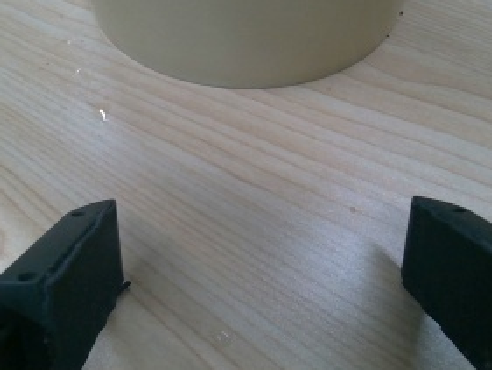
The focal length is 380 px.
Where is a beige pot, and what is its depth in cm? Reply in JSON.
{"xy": [246, 27], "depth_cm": 11.4}
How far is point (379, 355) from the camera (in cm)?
9.3
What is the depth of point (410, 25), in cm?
15.4
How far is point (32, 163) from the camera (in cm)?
12.1
